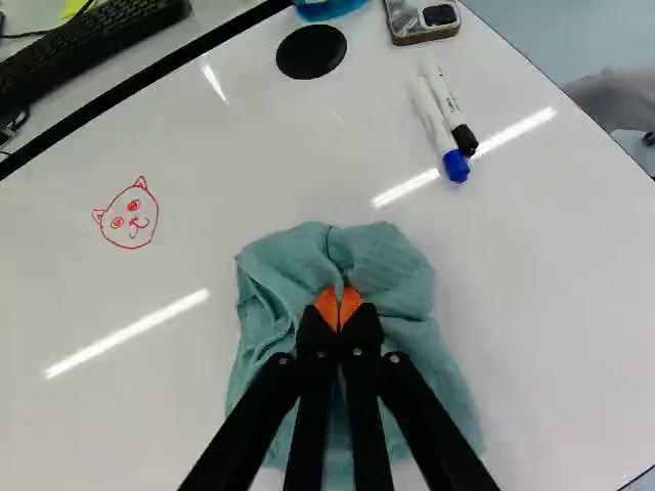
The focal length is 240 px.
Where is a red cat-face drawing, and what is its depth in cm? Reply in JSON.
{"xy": [128, 215], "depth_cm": 27.9}
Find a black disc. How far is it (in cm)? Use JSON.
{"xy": [312, 52], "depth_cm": 30.0}
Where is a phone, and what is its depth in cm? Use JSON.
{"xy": [425, 18], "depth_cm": 27.7}
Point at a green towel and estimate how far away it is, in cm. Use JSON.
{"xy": [394, 261], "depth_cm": 18.2}
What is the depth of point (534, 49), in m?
1.11
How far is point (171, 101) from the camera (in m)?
0.32
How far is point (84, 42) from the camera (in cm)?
32.2
